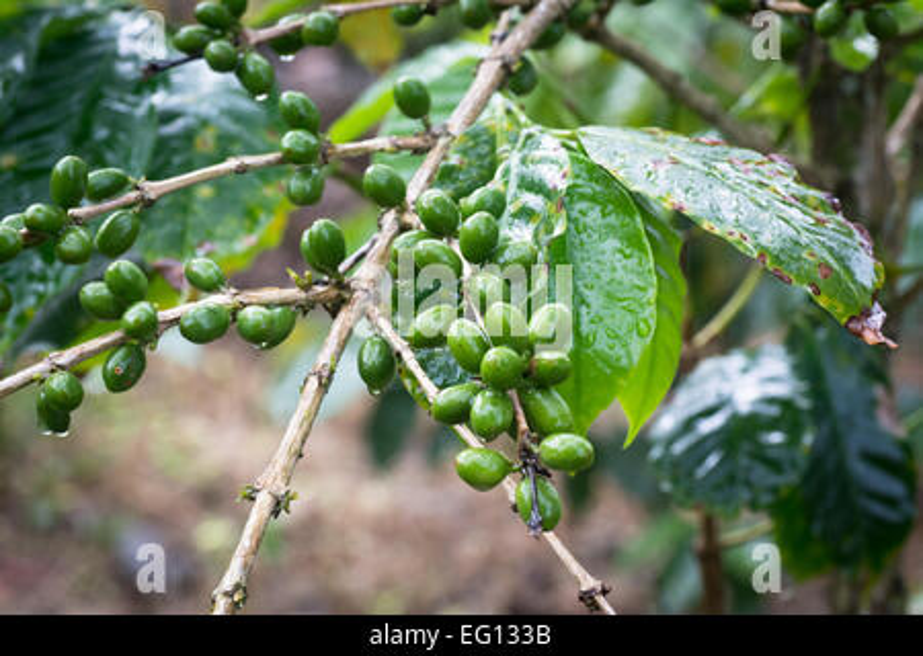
The camera sees the green leaf at pixel 751,212 at a depth of 362 millimeters.
Of the green coffee cherry at pixel 483,468 and pixel 495,138, the more distant from the viewpoint is pixel 495,138.
The segment joining pixel 392,216 and the green leaf at pixel 751,212 has a length of 104 millimeters.
